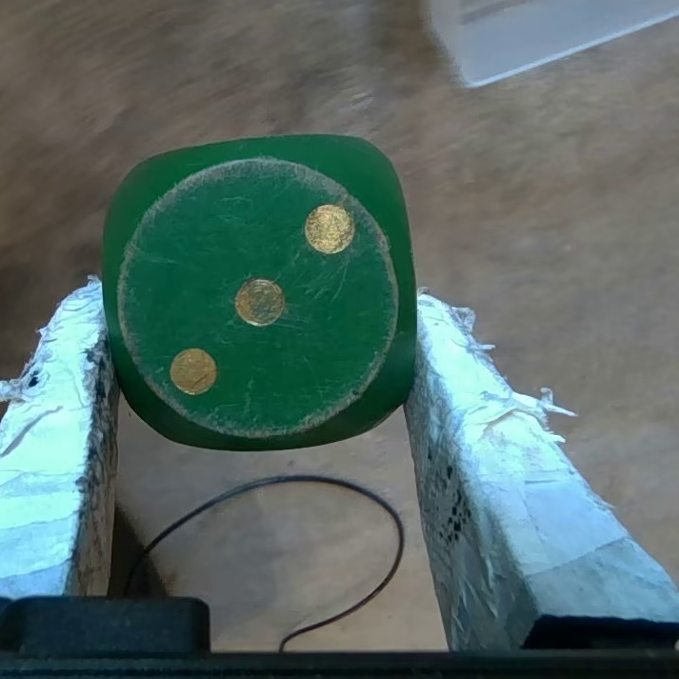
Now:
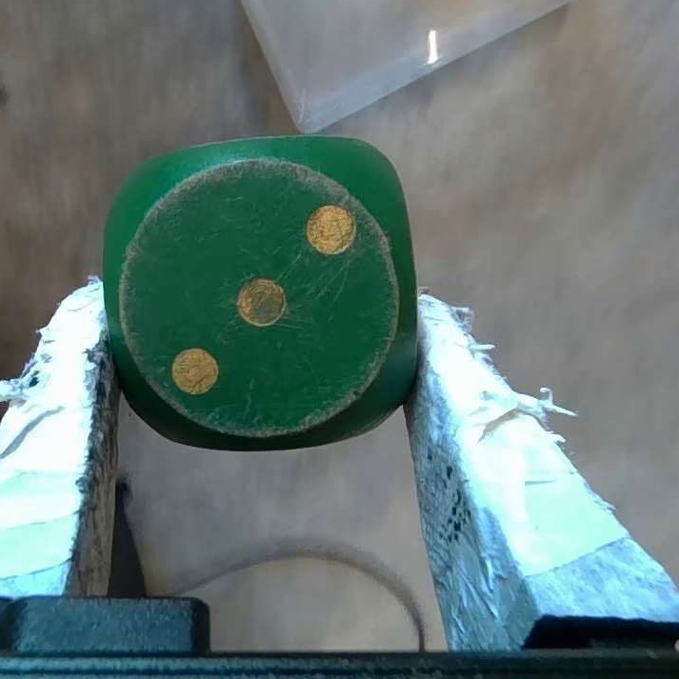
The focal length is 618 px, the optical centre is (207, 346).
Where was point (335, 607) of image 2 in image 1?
[338, 520]
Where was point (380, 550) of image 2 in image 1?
[395, 482]
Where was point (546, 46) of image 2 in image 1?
out of view
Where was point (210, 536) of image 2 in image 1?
[231, 464]
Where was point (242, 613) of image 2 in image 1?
[248, 521]
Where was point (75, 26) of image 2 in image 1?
out of view
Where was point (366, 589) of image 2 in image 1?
[371, 509]
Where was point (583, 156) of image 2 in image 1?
out of view
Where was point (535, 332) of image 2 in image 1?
[620, 307]
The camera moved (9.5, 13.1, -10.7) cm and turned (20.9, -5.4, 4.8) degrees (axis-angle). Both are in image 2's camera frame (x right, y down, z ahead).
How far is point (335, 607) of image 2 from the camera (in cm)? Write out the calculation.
In image 1: (338, 520)
Lens distortion: small
With the camera's turn undone = (338, 520) rotated by (-20.9, 5.4, -4.8) degrees = (462, 797)
Disparity in y = 797 - 607 = 190 px
Pixels from centre = 797 - 346 = 451 px
Depth = (focal length * move down - pixels from centre * move ahead) / disparity = (618 * 13.1 - 451 * (-10.7)) / 190 = (8095.8 - (-4825.7)) / 190 = 12921.5 / 190 = 68.0 cm
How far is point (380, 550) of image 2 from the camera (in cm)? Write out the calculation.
In image 1: (395, 482)
Lens distortion: small
With the camera's turn undone = (395, 482) rotated by (-20.9, 5.4, -4.8) degrees = (523, 739)
Disparity in y = 739 - 550 = 189 px
Pixels from centre = 739 - 346 = 393 px
Depth = (focal length * move down - pixels from centre * move ahead) / disparity = (618 * 13.1 - 393 * (-10.7)) / 189 = (8095.8 - (-4205.1)) / 189 = 12300.9 / 189 = 65.1 cm
